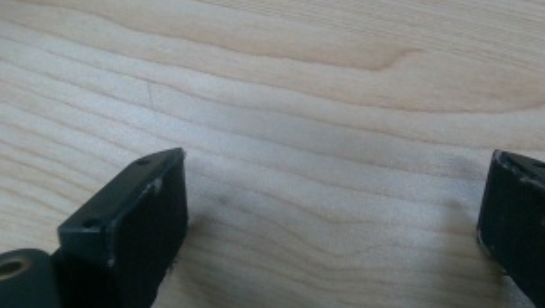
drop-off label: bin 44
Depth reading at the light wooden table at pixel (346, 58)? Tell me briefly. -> Around 134 millimetres.
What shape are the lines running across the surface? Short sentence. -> They are long, wavy curves.
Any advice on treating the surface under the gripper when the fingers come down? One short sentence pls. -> Lower the fingers gently so they don't scratch it.
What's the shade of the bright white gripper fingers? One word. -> Black
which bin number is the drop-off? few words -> Bin 44
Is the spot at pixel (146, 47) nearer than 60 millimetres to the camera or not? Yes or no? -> no
